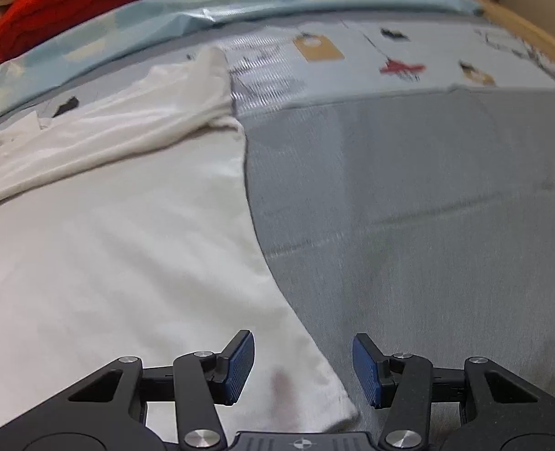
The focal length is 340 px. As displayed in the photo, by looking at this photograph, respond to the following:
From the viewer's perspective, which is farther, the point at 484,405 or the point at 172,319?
the point at 172,319

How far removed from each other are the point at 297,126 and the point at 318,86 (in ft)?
0.335

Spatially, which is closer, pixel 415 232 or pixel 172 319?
pixel 172 319

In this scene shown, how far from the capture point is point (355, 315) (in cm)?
21.4

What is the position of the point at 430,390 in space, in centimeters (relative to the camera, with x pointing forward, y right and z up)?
(7.0, 3.7, -3.9)

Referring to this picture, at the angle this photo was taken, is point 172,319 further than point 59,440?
Yes

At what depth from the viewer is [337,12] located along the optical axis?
0.658 metres

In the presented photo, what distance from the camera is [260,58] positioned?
19.72 inches

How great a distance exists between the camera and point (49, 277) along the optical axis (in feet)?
0.860

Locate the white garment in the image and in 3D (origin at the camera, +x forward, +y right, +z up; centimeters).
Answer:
(101, 250), at (27.4, -15.6, -1.9)

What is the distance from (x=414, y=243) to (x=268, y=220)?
11.6cm

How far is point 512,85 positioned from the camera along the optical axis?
42.3cm

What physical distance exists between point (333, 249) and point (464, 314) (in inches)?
4.20

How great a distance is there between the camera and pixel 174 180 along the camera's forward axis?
320mm

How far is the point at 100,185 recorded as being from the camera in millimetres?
332

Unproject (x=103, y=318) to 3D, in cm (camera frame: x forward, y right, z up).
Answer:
(23.1, -13.5, -6.7)

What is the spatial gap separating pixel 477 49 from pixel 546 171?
37.1 centimetres

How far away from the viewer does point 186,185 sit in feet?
1.024
